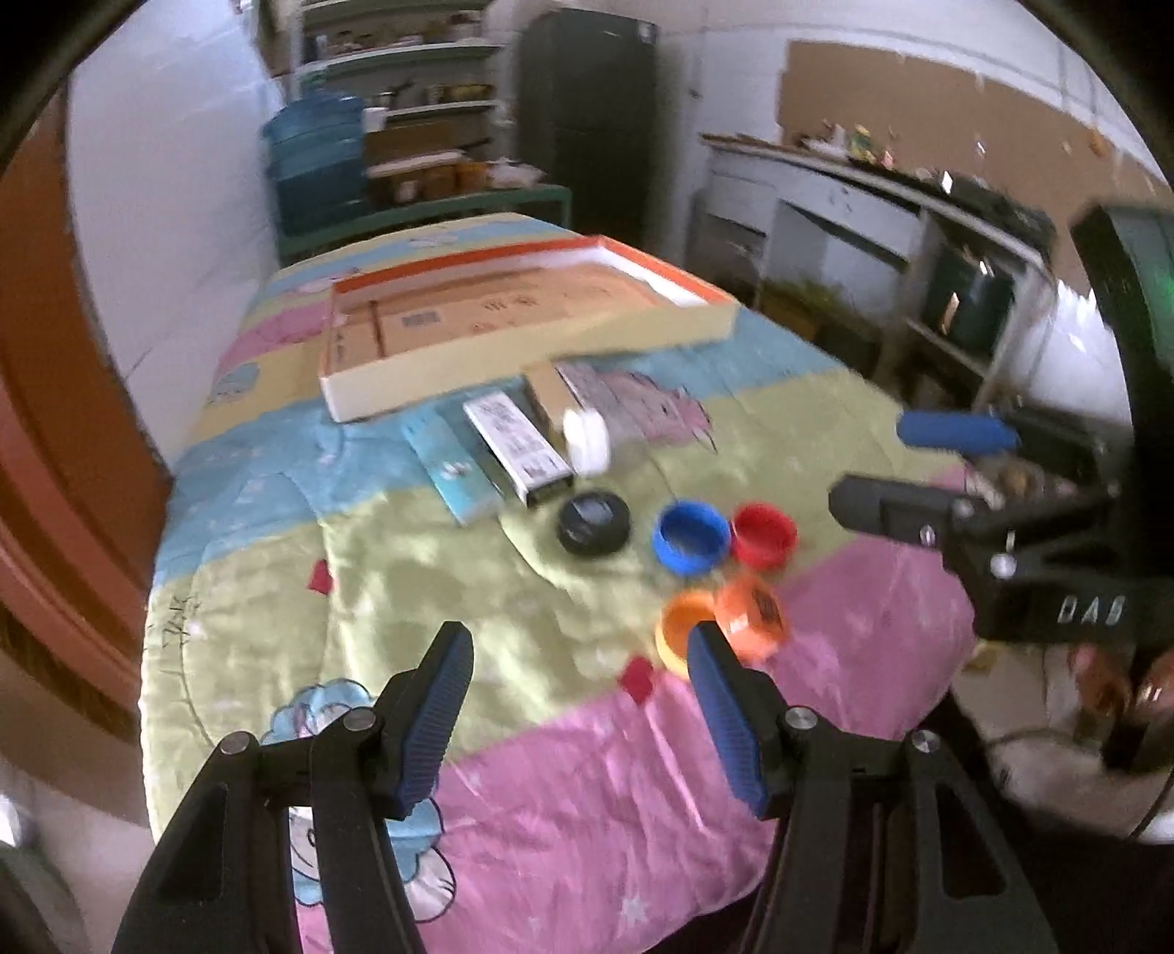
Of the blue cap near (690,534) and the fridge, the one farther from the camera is the fridge.
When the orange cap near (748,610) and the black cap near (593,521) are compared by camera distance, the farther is the black cap.
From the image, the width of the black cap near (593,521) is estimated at 28 millimeters.
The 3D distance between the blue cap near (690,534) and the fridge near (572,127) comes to 2290 millimeters.
